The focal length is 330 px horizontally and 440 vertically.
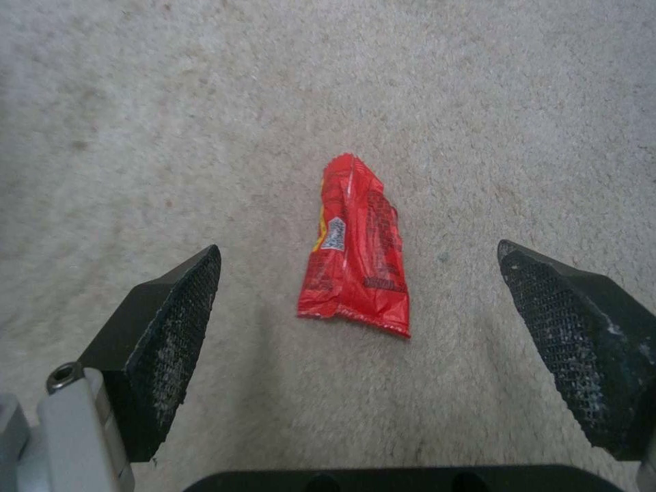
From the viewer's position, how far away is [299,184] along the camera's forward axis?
18.8cm

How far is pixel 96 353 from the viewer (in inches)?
3.02

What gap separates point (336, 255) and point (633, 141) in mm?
209

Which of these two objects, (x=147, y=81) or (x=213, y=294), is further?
(x=147, y=81)

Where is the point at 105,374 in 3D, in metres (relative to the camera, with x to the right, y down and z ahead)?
(-0.049, 0.021, 0.072)

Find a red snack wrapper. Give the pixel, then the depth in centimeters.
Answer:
[356,249], 16.2 centimeters

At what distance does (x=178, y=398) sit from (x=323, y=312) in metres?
0.077

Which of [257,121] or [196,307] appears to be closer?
[196,307]

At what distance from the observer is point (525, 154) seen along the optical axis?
0.671 feet

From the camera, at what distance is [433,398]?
0.498ft

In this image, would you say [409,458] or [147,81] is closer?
[409,458]

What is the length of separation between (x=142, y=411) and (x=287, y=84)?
17.4cm

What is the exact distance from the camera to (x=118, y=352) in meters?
0.076

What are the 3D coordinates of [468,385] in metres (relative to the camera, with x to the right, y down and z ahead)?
(0.065, 0.049, 0.155)

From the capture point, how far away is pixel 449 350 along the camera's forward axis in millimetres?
160

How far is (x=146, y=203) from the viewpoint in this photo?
0.578 feet

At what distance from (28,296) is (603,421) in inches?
8.75

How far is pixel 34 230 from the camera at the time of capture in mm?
166
